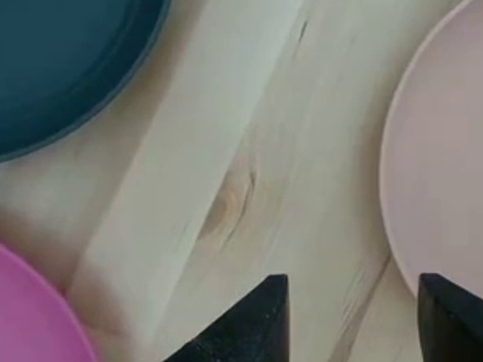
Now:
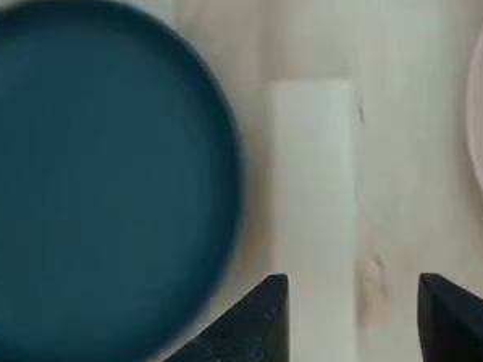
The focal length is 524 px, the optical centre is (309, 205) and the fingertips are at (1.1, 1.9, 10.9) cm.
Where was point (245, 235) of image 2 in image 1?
[132, 84]
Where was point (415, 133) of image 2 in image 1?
[345, 71]
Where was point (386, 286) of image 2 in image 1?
[247, 207]
